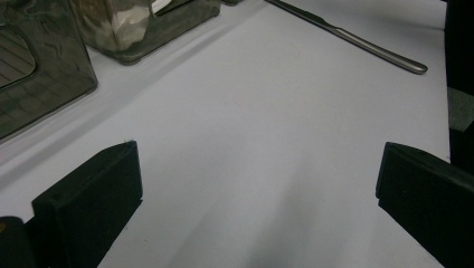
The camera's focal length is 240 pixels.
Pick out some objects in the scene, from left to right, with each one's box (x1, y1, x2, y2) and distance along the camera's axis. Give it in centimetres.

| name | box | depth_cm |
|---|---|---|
| clear gray plastic container | [0, 0, 97, 141] | 14.9 |
| clear gray plastic container | [70, 0, 220, 65] | 19.2 |
| silver metal knife | [266, 0, 428, 75] | 26.8 |

